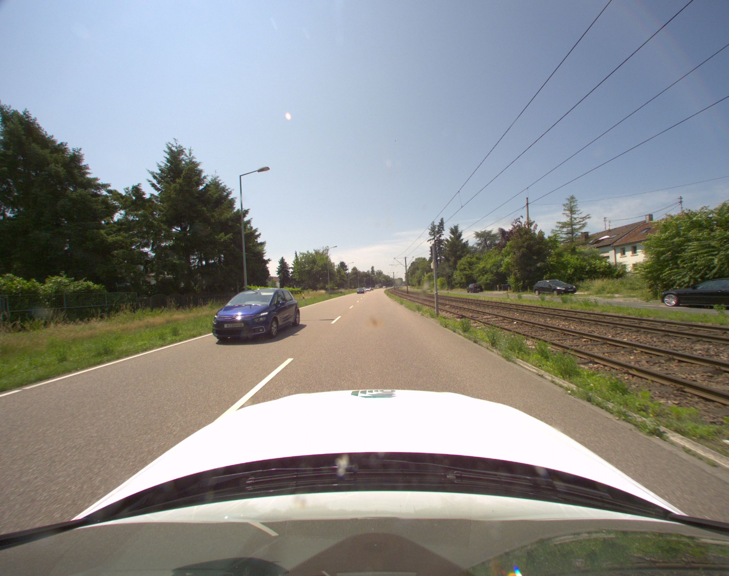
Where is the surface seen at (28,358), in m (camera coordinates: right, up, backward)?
(-8.80, -1.83, -7.03)

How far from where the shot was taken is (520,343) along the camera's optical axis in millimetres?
6616

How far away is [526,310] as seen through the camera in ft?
45.1

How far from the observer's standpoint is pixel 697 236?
45.8 feet

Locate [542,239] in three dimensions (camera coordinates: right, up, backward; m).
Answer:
(20.51, 5.51, -32.26)

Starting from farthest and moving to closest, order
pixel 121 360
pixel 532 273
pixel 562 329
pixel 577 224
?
pixel 577 224
pixel 532 273
pixel 562 329
pixel 121 360

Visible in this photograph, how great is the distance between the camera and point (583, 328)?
847 centimetres

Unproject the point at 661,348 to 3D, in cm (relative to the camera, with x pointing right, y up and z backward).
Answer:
(589, -123, -550)

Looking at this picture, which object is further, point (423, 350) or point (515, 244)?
point (515, 244)

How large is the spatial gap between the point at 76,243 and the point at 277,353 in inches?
1152

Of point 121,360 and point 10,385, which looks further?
point 121,360

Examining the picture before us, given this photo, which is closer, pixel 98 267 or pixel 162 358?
pixel 162 358

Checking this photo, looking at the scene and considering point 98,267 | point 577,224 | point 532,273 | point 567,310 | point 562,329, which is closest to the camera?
point 562,329

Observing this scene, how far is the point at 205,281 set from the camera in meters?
29.4

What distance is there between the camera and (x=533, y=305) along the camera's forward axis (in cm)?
1673

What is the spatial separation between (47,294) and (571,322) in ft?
81.8

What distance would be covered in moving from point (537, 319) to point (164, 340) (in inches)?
530

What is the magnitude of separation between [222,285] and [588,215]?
5063 cm

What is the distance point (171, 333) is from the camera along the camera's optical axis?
10087mm

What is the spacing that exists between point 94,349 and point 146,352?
6.62ft

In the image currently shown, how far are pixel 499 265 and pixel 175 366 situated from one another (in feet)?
144

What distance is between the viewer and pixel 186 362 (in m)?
6.03

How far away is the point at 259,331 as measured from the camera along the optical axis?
880 centimetres
